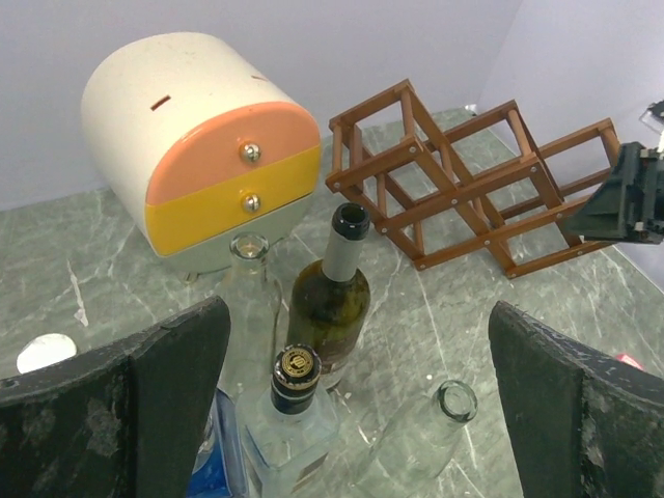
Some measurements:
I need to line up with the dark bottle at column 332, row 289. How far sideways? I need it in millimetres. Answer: Roughly 32 millimetres to the left for the dark bottle at column 332, row 289.
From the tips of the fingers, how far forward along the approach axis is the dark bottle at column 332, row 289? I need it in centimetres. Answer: Close to 13.8 centimetres.
